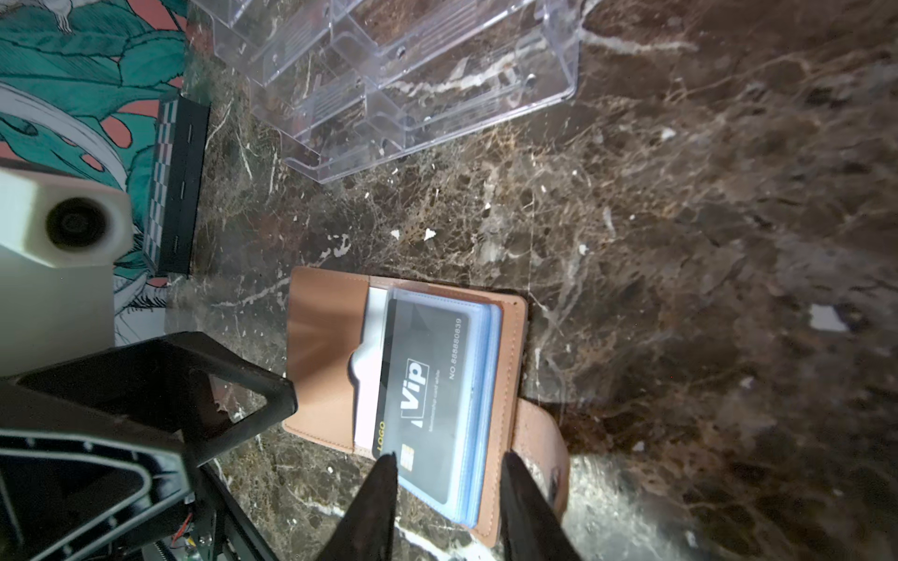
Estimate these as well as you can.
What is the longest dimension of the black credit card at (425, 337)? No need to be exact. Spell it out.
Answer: Nine centimetres.
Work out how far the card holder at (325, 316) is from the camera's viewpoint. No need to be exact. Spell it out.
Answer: Twenty centimetres.
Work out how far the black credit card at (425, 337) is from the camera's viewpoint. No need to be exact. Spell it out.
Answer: Sixteen centimetres.
